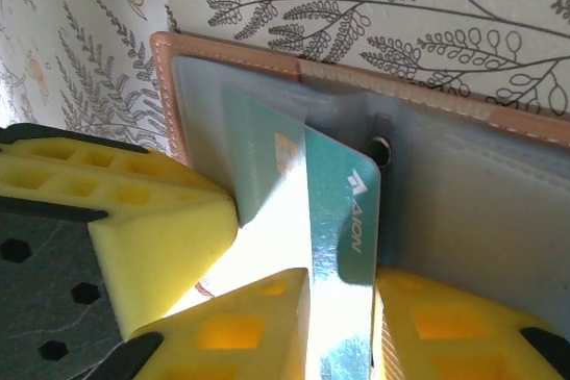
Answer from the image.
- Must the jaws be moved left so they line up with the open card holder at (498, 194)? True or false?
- False.
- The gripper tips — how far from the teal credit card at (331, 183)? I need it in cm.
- 2.7 cm.
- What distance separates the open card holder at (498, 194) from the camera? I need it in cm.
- 6.9 cm.
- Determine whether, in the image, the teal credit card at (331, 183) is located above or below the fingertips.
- Above.
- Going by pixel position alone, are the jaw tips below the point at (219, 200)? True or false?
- True.
